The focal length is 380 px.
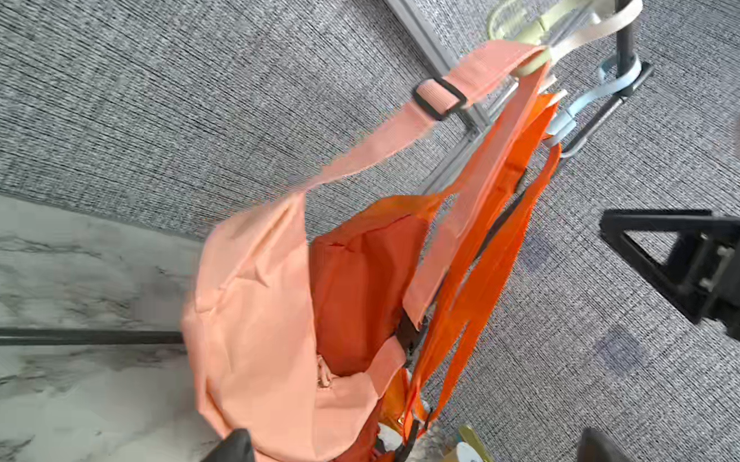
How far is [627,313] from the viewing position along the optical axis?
24.49 inches

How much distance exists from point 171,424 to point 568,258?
2.179 ft

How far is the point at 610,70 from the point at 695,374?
482 mm

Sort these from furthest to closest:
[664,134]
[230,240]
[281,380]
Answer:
[664,134], [281,380], [230,240]

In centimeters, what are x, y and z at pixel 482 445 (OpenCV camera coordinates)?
(20.3, 35.9, 65.6)

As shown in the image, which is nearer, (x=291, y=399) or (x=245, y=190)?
(x=291, y=399)

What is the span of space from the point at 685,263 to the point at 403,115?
20.8 cm

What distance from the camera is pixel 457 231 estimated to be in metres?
0.342

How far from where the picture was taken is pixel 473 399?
747 mm

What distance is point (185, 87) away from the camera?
50.6cm

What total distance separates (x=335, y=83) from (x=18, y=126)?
0.375 metres

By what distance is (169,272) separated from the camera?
527 mm

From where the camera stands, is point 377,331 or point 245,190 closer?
point 377,331

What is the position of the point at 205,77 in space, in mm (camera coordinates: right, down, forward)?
(-207, -184, 509)

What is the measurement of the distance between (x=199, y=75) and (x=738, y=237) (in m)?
0.559

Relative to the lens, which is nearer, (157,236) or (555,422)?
(157,236)

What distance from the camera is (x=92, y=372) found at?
0.374 metres

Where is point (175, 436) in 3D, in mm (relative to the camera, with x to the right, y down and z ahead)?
(-183, 184, 381)

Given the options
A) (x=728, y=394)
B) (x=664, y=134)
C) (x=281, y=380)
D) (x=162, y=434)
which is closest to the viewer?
(x=281, y=380)

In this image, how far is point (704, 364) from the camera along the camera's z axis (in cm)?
54.8

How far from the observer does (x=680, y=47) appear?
0.655 m

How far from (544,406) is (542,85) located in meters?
0.571

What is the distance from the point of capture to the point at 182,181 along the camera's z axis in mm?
579
